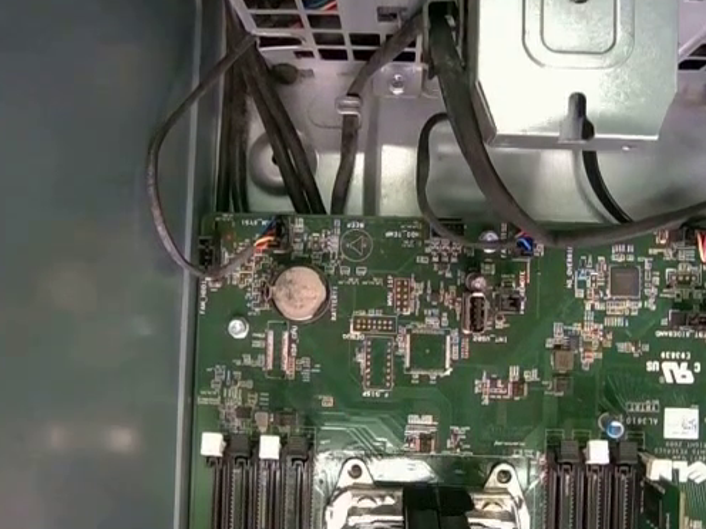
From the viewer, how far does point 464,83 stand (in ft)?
0.464

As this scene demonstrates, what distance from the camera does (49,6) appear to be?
13.2cm

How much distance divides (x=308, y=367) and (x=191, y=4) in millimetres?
141

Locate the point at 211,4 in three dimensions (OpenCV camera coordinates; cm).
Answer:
(-5.4, -10.0, 22.1)

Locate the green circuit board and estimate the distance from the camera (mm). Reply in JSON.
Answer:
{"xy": [409, 351], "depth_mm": 212}

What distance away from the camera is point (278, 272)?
0.696 feet

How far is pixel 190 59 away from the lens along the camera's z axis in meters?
0.212

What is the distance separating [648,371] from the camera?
204 mm

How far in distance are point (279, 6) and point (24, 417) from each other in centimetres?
14.0

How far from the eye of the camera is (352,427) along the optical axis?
0.212 meters

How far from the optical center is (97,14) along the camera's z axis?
0.498 ft

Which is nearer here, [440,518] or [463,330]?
[440,518]

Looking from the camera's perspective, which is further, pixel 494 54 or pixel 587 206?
pixel 587 206

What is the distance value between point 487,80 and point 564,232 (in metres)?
0.085

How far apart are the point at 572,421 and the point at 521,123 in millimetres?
126

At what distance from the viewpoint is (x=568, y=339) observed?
8.14 inches

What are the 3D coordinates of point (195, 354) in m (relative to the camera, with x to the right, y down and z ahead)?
(-0.060, 0.035, 0.221)
